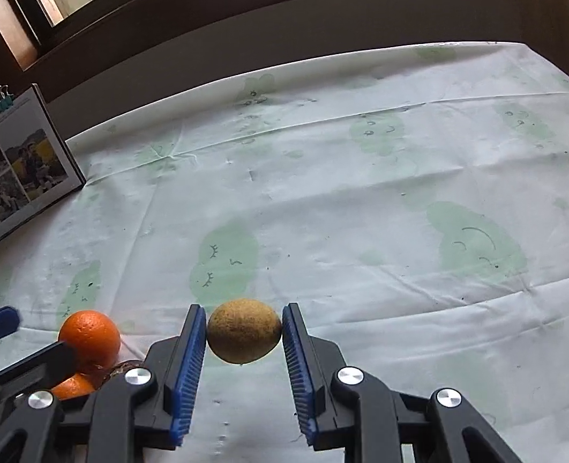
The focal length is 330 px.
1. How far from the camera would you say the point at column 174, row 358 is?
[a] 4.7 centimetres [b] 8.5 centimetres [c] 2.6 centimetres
b
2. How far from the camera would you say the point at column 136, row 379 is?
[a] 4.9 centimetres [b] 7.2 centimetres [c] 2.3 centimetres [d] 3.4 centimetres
b
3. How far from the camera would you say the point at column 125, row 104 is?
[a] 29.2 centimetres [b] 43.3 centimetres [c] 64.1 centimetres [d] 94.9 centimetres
c
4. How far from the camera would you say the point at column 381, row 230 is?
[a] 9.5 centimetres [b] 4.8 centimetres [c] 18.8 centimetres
c
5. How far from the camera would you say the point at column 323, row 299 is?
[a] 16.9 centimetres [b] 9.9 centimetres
a
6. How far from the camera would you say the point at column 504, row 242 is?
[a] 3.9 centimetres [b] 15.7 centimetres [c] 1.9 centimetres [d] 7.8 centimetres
b
